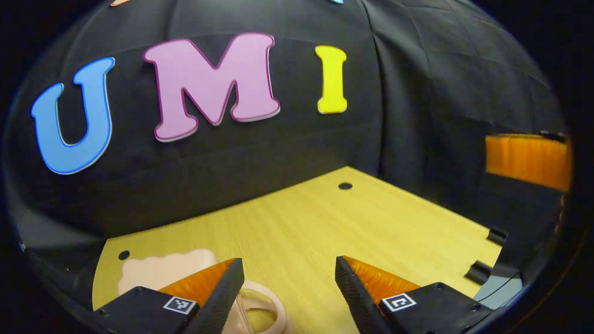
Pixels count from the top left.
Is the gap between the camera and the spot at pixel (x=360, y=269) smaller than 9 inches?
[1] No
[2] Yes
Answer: [2]
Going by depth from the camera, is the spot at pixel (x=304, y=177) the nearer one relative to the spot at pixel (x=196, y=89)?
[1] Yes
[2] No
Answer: [2]
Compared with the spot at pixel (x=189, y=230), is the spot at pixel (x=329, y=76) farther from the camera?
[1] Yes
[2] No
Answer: [1]
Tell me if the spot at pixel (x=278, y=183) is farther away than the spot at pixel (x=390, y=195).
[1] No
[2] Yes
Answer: [2]
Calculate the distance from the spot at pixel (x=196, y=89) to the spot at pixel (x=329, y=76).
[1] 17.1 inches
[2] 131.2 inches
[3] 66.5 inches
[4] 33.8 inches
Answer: [1]
